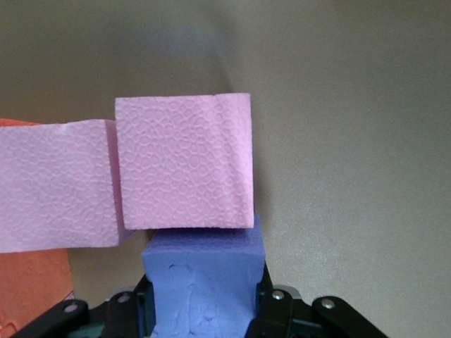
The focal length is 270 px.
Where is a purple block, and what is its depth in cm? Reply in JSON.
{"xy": [204, 271], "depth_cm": 12.3}
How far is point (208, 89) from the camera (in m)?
0.181
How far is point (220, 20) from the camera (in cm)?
17.7
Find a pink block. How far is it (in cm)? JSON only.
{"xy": [185, 146], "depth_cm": 12.0}
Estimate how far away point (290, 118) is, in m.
0.180
